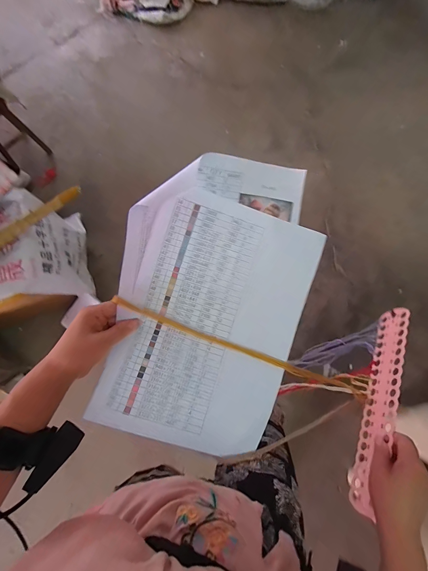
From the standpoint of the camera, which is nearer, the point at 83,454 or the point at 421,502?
the point at 421,502

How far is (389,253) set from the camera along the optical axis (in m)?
1.270

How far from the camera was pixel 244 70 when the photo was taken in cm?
173.3

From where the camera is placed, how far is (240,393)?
0.355 meters

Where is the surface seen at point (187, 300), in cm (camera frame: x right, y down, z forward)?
(-3.4, 1.9, 36.0)

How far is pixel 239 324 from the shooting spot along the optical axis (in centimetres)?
36.4

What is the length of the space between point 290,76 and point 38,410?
2027 mm

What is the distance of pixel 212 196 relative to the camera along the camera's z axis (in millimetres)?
330

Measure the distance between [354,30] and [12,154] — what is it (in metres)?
2.106

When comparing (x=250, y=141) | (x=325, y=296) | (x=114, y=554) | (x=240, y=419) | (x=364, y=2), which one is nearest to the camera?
(x=114, y=554)

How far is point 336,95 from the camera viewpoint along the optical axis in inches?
61.96

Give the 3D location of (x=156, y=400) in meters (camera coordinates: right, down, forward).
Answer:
(-0.067, 0.134, 0.329)

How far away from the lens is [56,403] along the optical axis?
0.320 meters

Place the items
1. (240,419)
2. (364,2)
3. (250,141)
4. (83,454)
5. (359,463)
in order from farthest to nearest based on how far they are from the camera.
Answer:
(364,2) → (250,141) → (83,454) → (359,463) → (240,419)

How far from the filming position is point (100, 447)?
1022 mm

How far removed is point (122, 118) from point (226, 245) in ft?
5.846

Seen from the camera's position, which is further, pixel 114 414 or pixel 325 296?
pixel 325 296

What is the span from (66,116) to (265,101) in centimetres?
124.6

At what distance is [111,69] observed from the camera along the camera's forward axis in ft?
5.896

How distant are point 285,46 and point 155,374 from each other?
2123mm

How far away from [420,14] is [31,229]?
243.4 centimetres

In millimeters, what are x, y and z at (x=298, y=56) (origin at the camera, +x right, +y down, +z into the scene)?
(499, -1359, 1677)
